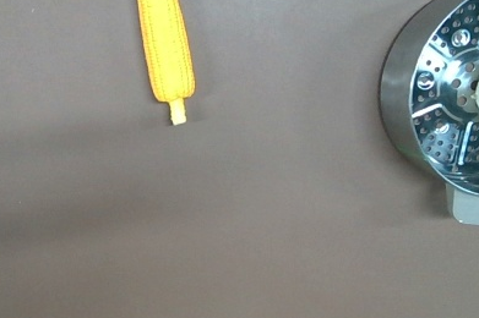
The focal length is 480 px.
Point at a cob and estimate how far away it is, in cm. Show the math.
Location: (165, 47)
Endpoints: (142, 33), (184, 26)
Apparent size = √((184 - 142)² + (33 - 26)²) = 43 px
Actual size ≈ 4.8 cm
Depth = focal length · actual size / apparent size = 480 · 4.8 / 43 = 53.6 cm
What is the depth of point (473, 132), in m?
0.583
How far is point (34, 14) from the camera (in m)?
0.560
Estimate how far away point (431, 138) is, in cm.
58.5
